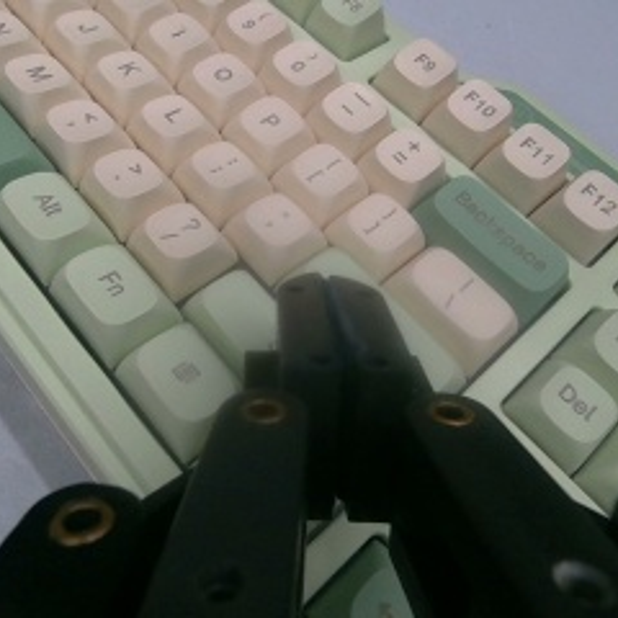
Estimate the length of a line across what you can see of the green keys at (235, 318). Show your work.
Real span: about 1.5 cm
Edges: (211, 341), (267, 291)
Span in the image = sqrt((267 - 211)^2 + (341 - 291)^2) = 75 px
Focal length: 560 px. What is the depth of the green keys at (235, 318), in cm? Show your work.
Distance from the camera = focal length * real span / span in the image = 560 * 1.5 / 75 = 11.2 cm
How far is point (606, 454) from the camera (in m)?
0.111
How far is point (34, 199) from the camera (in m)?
0.116
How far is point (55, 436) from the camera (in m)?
0.121
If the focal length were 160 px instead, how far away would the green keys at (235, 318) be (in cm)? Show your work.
Distance from the camera = focal length * real span / span in the image = 160 * 1.5 / 75 = 3.2 cm
